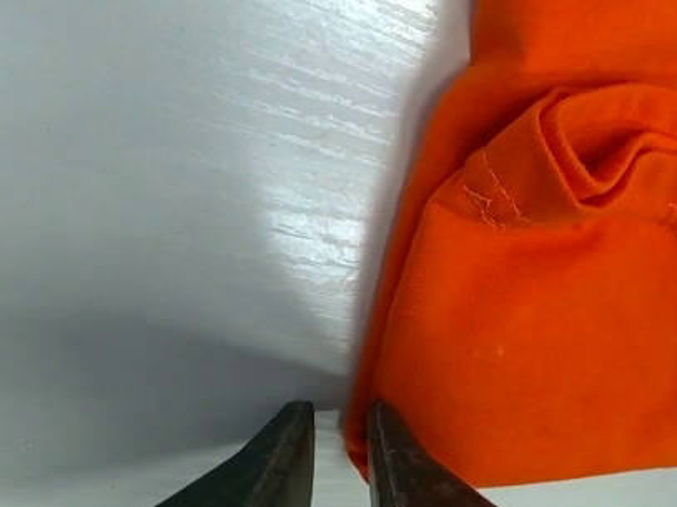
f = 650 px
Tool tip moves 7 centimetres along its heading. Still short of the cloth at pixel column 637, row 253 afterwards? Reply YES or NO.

NO.

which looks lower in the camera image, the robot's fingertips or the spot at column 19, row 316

The robot's fingertips.

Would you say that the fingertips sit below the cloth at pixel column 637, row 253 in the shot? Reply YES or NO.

YES.

